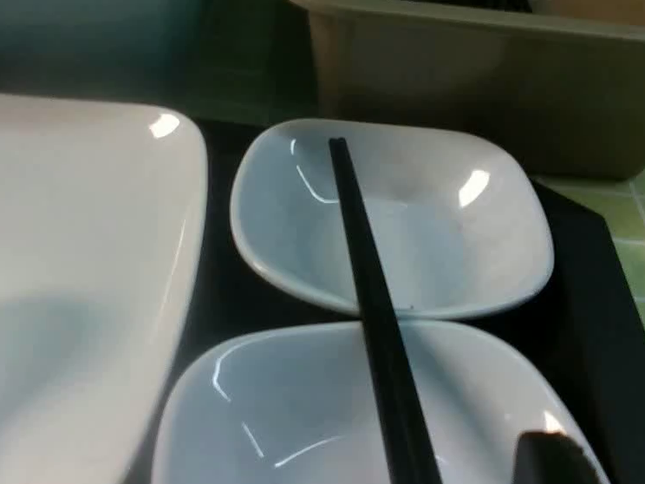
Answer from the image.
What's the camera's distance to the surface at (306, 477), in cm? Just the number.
25.0
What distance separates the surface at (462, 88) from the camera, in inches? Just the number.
14.0
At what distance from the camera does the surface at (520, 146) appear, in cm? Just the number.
38.9
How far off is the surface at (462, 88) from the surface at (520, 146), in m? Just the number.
0.052
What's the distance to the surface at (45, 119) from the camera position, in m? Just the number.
0.366
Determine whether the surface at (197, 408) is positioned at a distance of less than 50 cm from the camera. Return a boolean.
True
